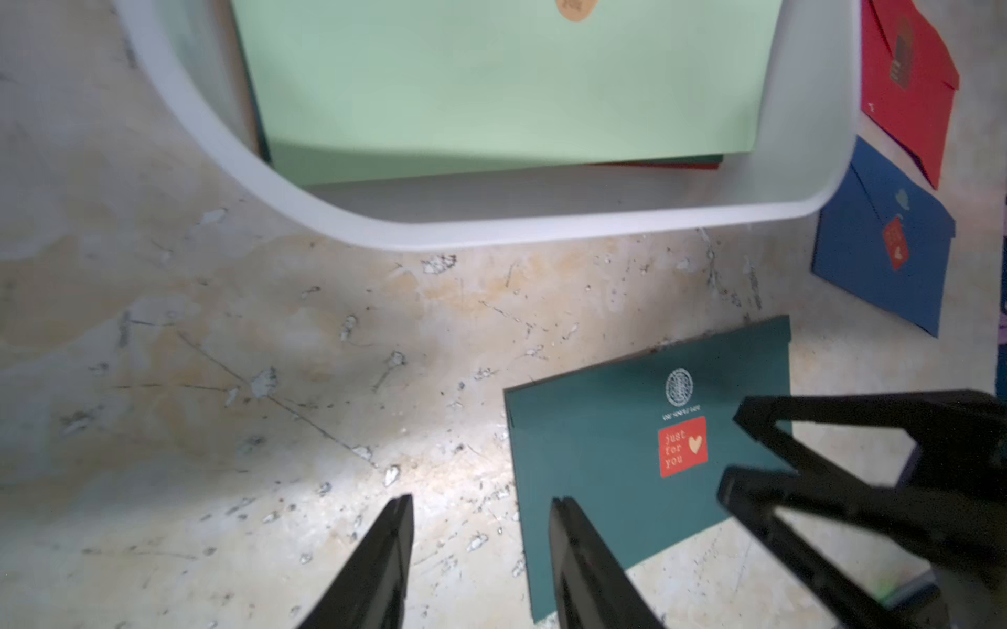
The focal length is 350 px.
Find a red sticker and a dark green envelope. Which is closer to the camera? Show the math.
Red sticker: at (683, 437), depth ≈ 20.8 cm
Dark green envelope: at (585, 420), depth ≈ 18.0 cm
Compare the depths: 18.0 < 20.8
Closer: dark green envelope
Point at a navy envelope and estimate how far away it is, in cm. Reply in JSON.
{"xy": [886, 228], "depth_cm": 29.4}
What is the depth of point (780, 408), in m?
0.151
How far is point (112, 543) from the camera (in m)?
0.112
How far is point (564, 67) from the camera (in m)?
0.136
